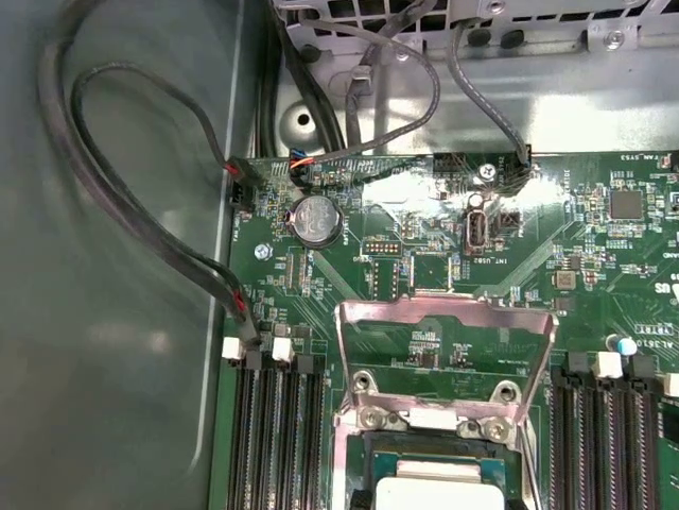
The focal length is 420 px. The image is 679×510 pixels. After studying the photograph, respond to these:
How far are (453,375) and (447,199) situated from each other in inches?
2.66

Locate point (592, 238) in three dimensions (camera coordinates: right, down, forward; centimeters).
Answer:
(9.5, -0.9, 15.7)

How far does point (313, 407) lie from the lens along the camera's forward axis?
0.537 ft

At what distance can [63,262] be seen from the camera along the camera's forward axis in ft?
0.390

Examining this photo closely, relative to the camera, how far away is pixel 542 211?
0.160 m

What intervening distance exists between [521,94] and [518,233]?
0.067m

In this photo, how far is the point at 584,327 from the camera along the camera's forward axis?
15.5 centimetres

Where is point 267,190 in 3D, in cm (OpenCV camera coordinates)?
(-3.0, -2.9, 17.3)

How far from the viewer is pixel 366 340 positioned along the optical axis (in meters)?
0.163

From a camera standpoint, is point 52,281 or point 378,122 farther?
point 378,122

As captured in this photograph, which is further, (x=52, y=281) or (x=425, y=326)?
(x=425, y=326)

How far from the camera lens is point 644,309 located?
15.4cm

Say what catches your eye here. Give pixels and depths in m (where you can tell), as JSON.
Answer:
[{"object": "cpu cover", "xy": [446, 308], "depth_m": 0.161}, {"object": "dark socket", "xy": [369, 443]}]

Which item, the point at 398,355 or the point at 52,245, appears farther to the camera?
the point at 398,355

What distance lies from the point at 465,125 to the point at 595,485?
0.148 meters

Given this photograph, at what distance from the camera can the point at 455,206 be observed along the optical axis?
0.163 m

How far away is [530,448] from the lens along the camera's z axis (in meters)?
0.151

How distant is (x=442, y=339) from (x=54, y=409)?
12.8 centimetres
